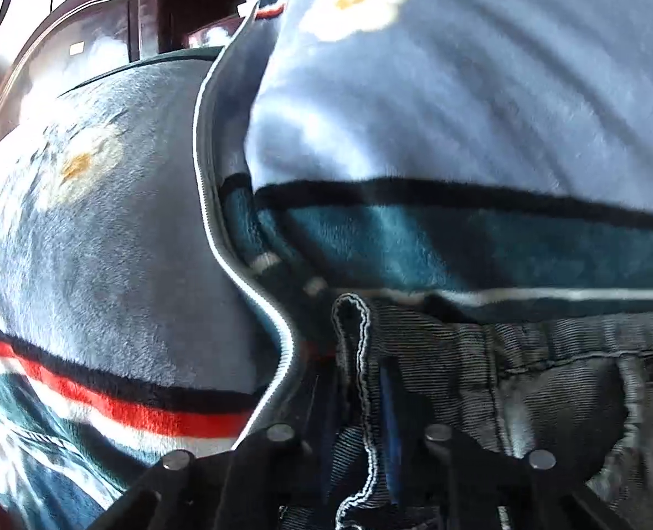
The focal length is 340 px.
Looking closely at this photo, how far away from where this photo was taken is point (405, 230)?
0.393ft

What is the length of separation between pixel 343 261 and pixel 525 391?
0.09m

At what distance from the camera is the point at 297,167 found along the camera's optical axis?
0.13m

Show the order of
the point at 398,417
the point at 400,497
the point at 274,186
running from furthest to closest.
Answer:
1. the point at 274,186
2. the point at 398,417
3. the point at 400,497

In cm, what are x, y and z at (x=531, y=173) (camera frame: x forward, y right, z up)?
(11.6, 8.1, 3.8)

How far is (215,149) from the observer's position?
0.490ft

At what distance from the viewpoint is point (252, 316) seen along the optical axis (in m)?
0.12

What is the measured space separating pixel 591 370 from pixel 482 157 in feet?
0.32

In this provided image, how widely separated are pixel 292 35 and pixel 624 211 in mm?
196

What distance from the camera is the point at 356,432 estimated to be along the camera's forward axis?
9.9cm

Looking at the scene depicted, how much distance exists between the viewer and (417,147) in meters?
0.12

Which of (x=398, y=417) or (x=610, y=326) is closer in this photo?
(x=398, y=417)

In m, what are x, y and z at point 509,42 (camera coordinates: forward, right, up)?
(0.124, 0.086, 0.112)

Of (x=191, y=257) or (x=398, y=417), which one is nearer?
(x=398, y=417)

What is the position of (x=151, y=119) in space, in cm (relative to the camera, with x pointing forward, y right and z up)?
(15.8, -9.7, 8.0)

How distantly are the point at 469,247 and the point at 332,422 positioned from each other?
0.260 ft

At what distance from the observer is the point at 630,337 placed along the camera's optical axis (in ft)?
0.34

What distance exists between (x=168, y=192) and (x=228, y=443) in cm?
10.6

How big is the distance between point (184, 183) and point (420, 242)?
10.3cm

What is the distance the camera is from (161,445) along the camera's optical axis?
0.335 feet

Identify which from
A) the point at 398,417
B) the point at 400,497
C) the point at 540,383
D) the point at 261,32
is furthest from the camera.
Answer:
the point at 261,32

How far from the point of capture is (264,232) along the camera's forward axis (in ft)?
0.42
